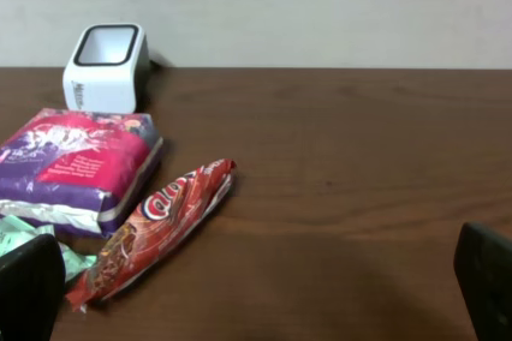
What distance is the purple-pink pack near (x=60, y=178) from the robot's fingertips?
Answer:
approximately 0.251 metres
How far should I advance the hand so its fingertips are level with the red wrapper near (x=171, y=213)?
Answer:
approximately 0.172 metres
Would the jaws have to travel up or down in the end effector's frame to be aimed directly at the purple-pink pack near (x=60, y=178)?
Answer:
down
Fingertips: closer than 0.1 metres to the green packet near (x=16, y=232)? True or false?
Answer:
false
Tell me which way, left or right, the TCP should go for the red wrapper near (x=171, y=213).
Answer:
left
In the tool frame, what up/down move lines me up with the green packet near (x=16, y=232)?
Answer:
down: 0.120 metres
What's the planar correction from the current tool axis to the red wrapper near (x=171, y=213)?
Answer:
left: 0.063 metres and down: 0.116 metres
